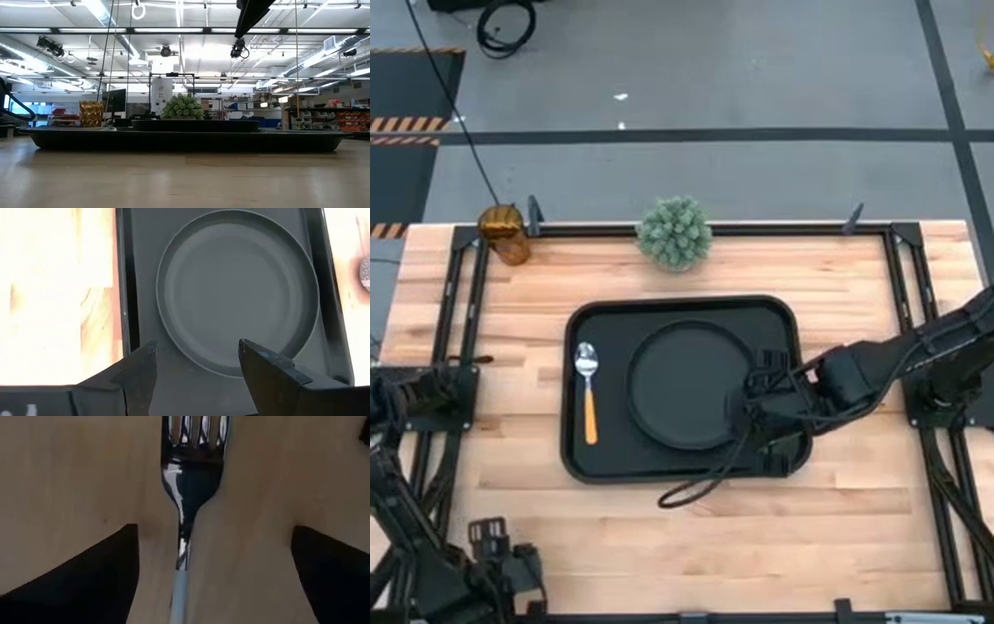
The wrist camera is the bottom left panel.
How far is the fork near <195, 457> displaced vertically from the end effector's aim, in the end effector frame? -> Nudge it 0.030 metres up.
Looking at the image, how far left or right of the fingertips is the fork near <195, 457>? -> For the fork near <195, 457>: 0.010 metres left.
